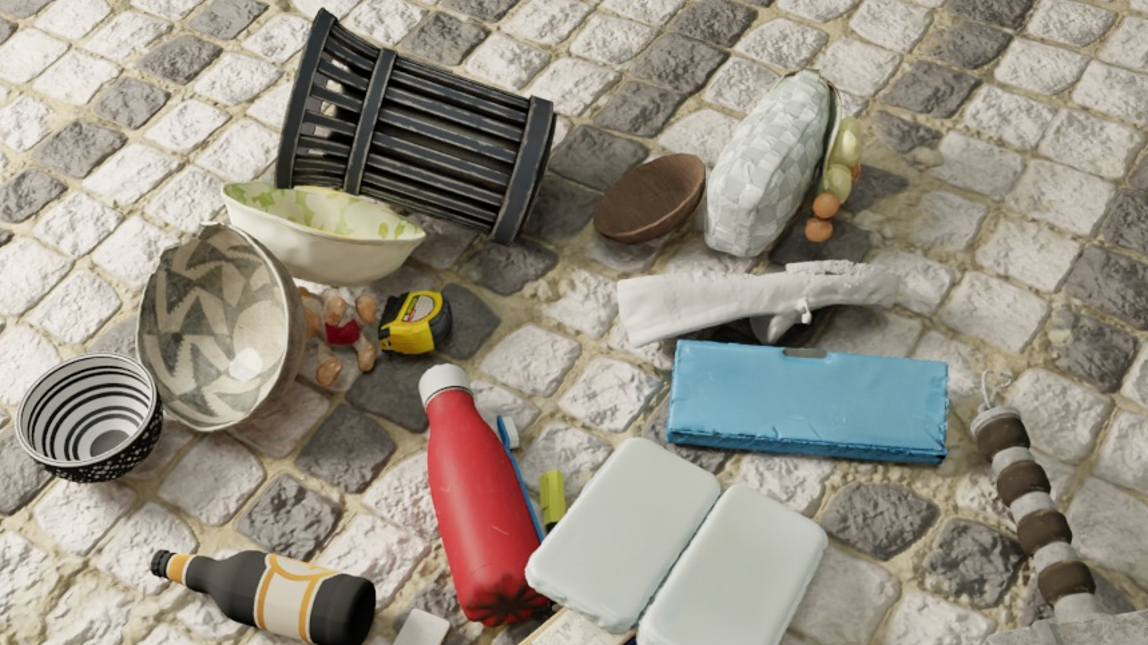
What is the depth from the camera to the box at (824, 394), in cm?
103.2
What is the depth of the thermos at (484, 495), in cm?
99.9
